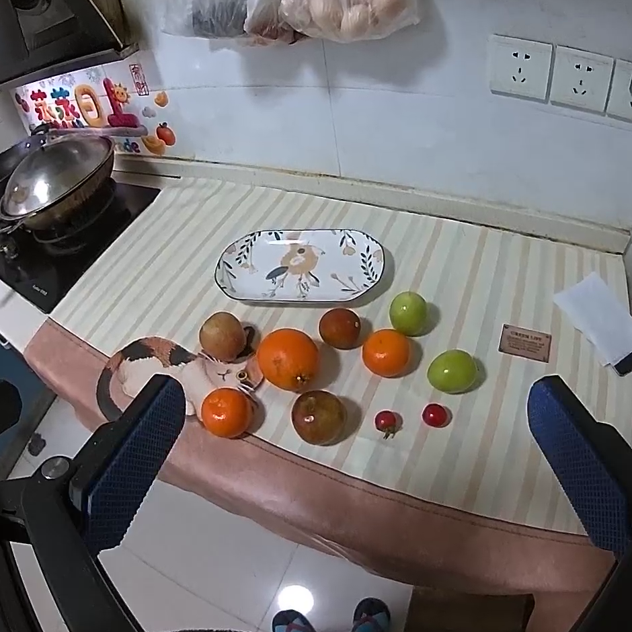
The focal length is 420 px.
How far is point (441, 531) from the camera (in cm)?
38.2
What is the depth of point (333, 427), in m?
0.449
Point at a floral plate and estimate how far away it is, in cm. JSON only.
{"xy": [319, 265], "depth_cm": 68.2}
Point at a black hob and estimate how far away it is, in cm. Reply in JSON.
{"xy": [42, 268], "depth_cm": 75.4}
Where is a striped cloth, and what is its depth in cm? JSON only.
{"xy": [483, 278], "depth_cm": 64.1}
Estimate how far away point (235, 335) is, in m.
0.549
